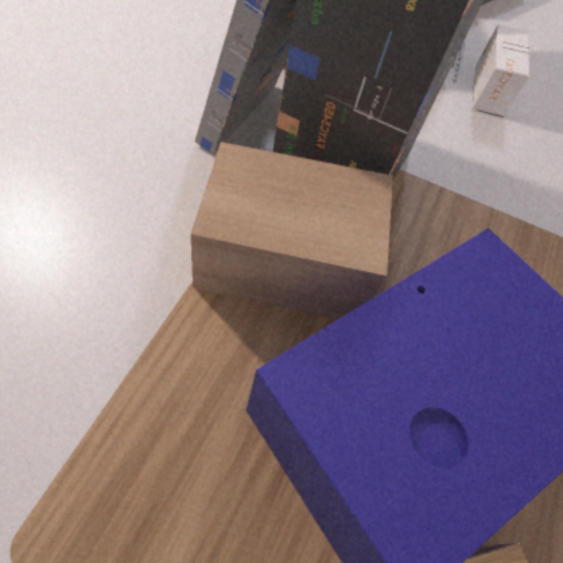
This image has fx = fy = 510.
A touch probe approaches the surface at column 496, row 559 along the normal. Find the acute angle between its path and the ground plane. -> approx. 89°
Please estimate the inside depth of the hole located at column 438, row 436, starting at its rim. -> approx. 5 mm
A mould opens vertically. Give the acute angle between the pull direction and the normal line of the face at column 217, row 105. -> approx. 90°
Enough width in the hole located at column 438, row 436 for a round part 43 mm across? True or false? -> false
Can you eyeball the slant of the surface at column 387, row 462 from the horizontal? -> approx. 0°
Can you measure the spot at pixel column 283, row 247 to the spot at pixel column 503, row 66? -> approx. 240 mm
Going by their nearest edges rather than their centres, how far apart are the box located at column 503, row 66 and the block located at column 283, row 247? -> approx. 155 mm
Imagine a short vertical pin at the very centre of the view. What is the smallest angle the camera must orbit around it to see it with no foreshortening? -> approx. 60°
